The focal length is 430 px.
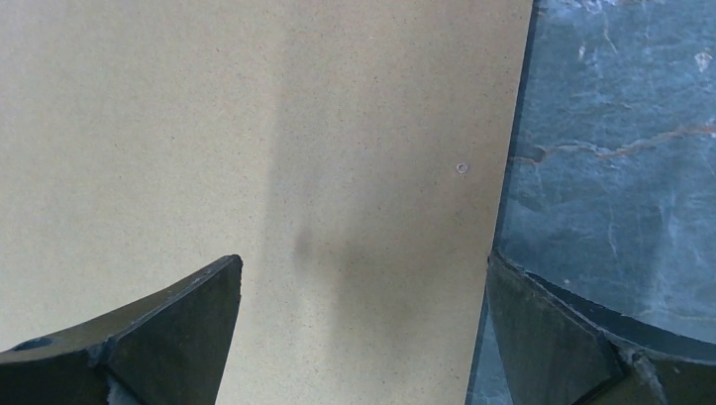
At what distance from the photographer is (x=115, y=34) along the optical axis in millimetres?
200

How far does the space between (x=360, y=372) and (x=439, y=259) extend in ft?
0.188

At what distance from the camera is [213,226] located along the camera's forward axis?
0.190 meters

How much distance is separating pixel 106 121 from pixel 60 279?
9.1cm

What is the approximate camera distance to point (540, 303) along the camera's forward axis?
3.90 inches

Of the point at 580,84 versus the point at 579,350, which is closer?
the point at 579,350

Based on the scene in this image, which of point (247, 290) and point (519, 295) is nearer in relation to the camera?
point (519, 295)

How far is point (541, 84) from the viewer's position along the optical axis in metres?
0.140

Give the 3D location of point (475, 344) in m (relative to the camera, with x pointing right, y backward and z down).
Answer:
(0.043, -0.154, 0.052)

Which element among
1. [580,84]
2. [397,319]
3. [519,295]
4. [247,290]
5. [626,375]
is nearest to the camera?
[626,375]

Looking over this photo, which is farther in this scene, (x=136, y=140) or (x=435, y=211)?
(x=136, y=140)

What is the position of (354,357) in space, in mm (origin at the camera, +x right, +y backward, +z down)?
(-2, -171, 63)

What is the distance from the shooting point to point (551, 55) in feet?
0.455

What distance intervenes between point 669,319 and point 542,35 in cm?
10.0

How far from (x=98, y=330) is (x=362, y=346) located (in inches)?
4.20

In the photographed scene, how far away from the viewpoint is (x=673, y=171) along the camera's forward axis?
0.423ft

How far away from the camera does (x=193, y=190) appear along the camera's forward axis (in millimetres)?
192

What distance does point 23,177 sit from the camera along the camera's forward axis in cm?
23.2

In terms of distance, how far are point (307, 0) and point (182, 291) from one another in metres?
0.118

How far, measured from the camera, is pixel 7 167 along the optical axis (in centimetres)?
23.5

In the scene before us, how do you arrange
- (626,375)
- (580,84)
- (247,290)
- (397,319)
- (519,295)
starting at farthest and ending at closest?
(247,290), (397,319), (580,84), (519,295), (626,375)

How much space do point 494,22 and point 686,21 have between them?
55 millimetres

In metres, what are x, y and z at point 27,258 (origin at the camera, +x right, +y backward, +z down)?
(-0.182, -0.237, 0.031)
